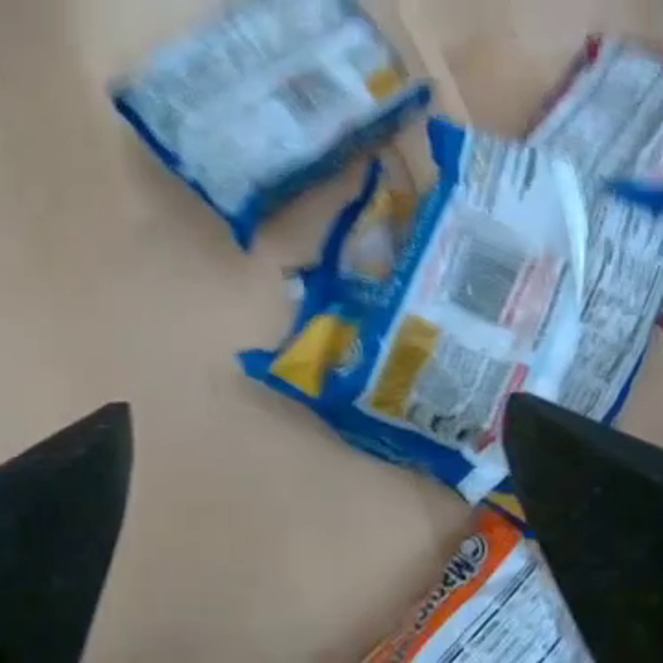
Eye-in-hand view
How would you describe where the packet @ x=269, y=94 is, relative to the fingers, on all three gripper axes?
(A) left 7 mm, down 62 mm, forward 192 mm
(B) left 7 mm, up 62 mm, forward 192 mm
B
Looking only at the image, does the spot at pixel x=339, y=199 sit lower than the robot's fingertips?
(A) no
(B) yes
A
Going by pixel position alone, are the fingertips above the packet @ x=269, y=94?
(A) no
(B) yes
A
